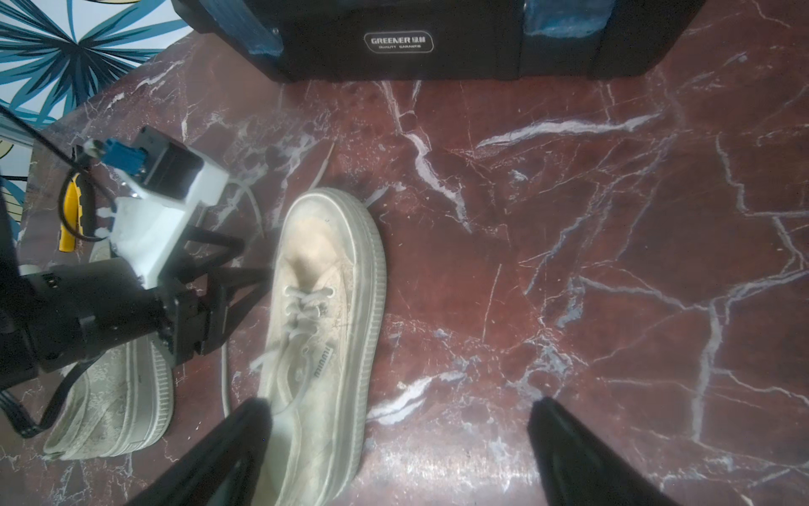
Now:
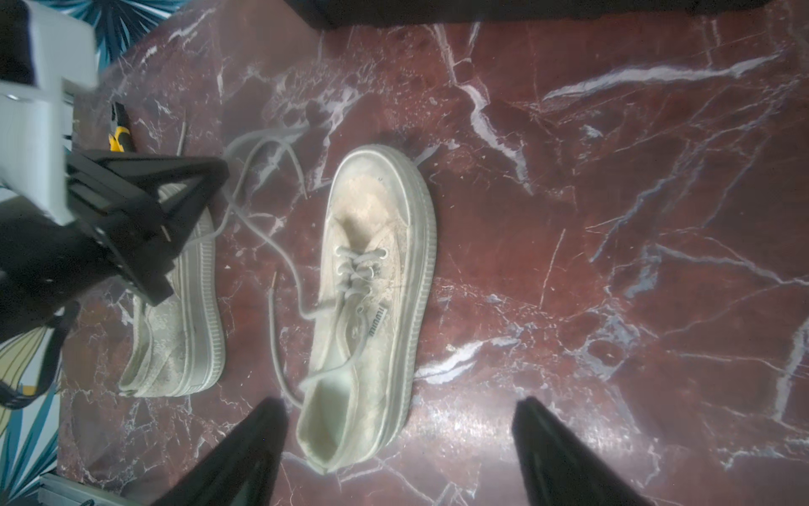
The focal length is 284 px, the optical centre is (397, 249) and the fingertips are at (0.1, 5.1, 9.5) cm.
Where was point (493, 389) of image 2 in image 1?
[443, 426]
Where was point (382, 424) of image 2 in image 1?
[328, 472]
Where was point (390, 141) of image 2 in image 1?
[343, 184]
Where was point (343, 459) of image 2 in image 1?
out of view
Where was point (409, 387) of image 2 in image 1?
[361, 429]
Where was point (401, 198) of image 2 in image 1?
[347, 238]
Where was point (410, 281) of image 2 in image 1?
[357, 319]
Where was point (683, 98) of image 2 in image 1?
[590, 148]
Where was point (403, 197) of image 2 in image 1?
[349, 237]
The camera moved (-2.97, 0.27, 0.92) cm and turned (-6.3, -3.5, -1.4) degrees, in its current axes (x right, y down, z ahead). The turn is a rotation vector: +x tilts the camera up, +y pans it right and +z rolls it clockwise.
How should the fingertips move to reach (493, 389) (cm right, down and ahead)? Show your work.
Same point in image 1: (443, 426)
Lens distortion: small
Corrected for the turn = (443, 426) rotated by (6.3, 3.5, 1.4) degrees = (454, 388)
Shift in x = 454 - 493 = -39 px
Pixels from centre = 454 - 397 = 57 px
Depth = (focal length * move right - pixels from centre * move ahead) / shift = (284 * (-2.97) - 57 * 0.92) / (-39) = (-843.48 - 52.44) / (-39) = -895.92 / (-39) = 23.0 cm
Right of the camera ≈ 7.7 cm
Down from the camera ≈ 10.5 cm
Offset = (right, down, depth) - fingertips = (7.7, 10.5, 23.0) - (0.1, 5.1, 9.5) = (7.6, 5.4, 13.5) cm
Would the fingertips close on that exact spot? no
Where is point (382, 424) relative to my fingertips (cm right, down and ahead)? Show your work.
Same point in image 1: (328, 472)
Lens distortion: small
Corrected for the turn = (328, 472) rotated by (6.3, 3.5, 1.4) degrees = (346, 422)
Shift in x = 346 - 382 = -36 px
Pixels from centre = 346 - 397 = -51 px
Depth = (focal length * move right - pixels from centre * move ahead) / shift = (284 * (-2.97) - (-51) * 0.92) / (-36) = (-843.48 - (-46.92)) / (-36) = -796.56 / (-36) = 22.1 cm
Right of the camera ≈ -1.1 cm
Down from the camera ≈ 12.7 cm
Offset = (right, down, depth) - fingertips = (-1.1, 12.7, 22.1) - (0.1, 5.1, 9.5) = (-1.2, 7.6, 12.6) cm
Would the fingertips close on that exact spot? no
